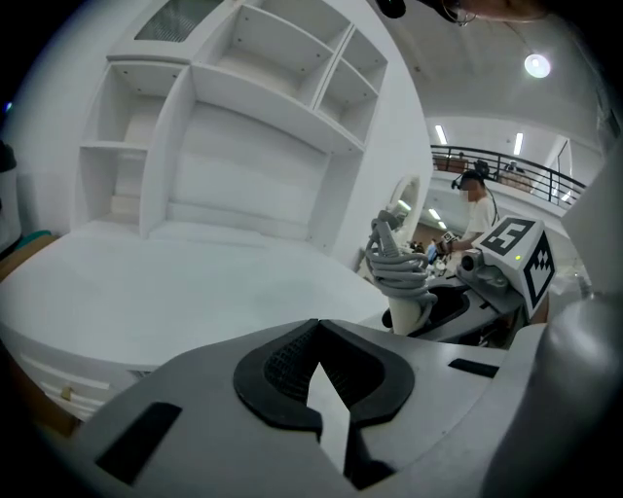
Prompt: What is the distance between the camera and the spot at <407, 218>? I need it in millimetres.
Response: ~1516 mm

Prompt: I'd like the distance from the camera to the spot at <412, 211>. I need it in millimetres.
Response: ~1477 mm

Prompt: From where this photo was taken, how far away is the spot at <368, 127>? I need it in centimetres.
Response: ~52.1 cm

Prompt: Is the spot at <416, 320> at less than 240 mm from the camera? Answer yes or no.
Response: yes

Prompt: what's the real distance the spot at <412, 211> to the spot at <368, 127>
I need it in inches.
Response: ~51.4 in

